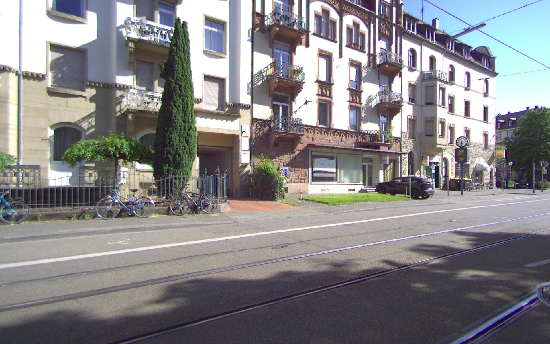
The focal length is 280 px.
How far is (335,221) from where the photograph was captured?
9565 millimetres

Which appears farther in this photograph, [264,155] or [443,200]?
[443,200]

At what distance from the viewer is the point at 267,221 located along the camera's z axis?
30.9 ft

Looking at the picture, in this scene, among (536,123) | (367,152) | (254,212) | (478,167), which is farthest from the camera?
(536,123)

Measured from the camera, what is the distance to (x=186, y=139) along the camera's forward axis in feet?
36.7

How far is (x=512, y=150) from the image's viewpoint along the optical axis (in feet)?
172

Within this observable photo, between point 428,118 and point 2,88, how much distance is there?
32.6 meters

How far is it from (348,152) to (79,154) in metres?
19.2

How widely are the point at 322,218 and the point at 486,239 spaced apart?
191 inches

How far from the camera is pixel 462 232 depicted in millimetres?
7665

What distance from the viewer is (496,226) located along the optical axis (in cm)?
855

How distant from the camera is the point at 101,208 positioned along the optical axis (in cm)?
924

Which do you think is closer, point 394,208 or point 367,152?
point 394,208

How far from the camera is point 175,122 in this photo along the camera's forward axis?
10848mm

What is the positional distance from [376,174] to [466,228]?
60.2 feet

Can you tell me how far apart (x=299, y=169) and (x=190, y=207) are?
11.6 meters

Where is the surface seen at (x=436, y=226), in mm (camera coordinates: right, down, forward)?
(4798, 1522, 8499)

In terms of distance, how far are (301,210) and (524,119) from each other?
56.1 m

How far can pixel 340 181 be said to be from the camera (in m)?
23.5

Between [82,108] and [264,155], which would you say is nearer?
[82,108]

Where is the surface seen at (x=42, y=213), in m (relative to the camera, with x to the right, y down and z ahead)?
(-7.01, 1.12, 8.44)

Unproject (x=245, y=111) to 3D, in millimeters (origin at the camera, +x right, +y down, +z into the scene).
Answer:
(-2042, -3947, 18535)

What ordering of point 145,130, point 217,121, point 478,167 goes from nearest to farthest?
point 145,130 < point 217,121 < point 478,167
